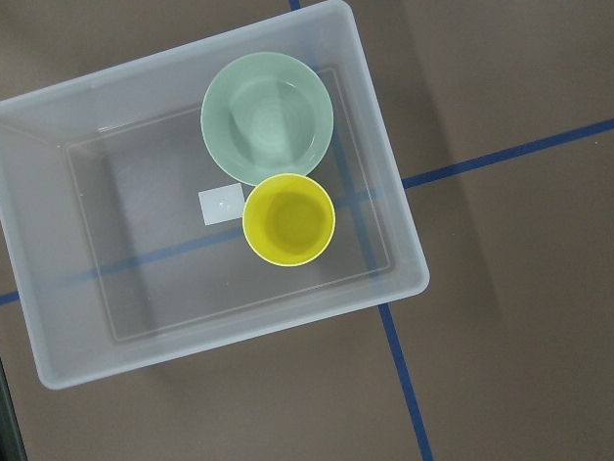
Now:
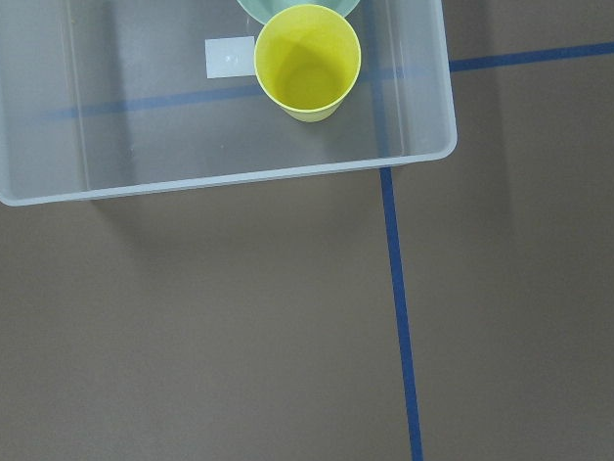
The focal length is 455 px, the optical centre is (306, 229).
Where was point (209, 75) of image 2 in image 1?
[206, 223]
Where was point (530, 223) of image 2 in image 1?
[515, 309]
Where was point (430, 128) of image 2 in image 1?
[407, 254]
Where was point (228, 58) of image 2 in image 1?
[220, 204]
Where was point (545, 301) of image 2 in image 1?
[542, 379]
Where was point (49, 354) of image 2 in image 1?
out of view
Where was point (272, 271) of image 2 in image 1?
[289, 388]
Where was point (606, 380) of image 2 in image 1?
[613, 442]
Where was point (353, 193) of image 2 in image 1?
hidden
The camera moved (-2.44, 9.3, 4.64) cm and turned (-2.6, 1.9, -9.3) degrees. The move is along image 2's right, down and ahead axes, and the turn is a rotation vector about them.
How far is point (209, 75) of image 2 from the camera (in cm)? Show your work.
In image 1: (206, 223)
Lens distortion: small
Corrected for the turn = (206, 223) rotated by (2.6, -1.9, 9.3) degrees = (194, 185)
Disparity in y = 185 − 75 = 110 px
Pixels from centre = 185 − 229 = -44 px
Depth = (focal length × move down − pixels from centre × move ahead) ÷ disparity = (455 × 9.3 − (-44) × 4.64) ÷ 110 = (4231.5 − (-204.16)) ÷ 110 = 4435.66 ÷ 110 = 40.3 cm
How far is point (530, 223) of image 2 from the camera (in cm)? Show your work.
In image 1: (515, 309)
Lens distortion: small
Corrected for the turn = (515, 309) rotated by (2.6, -1.9, 9.3) degrees = (482, 318)
Disparity in y = 318 − 223 = 95 px
Pixels from centre = 318 − 229 = 89 px
Depth = (focal length × move down − pixels from centre × move ahead) ÷ disparity = (455 × 9.3 − 89 × 4.64) ÷ 95 = (4231.5 − 412.96) ÷ 95 = 3818.54 ÷ 95 = 40.2 cm
